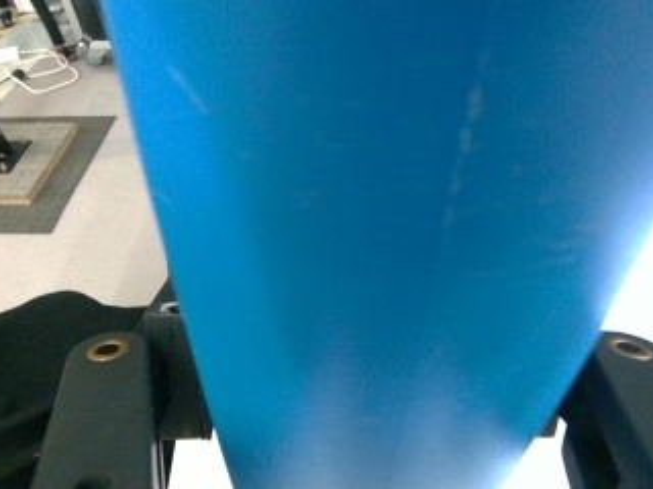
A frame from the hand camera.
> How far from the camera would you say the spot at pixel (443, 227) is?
4.1 centimeters
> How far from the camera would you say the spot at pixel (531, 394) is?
6.4 centimeters
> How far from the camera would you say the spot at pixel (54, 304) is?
39.0 centimeters
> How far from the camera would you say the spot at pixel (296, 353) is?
5.2 centimeters
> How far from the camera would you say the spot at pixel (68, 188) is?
134.1 centimeters
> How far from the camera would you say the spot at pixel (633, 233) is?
4.7 centimeters
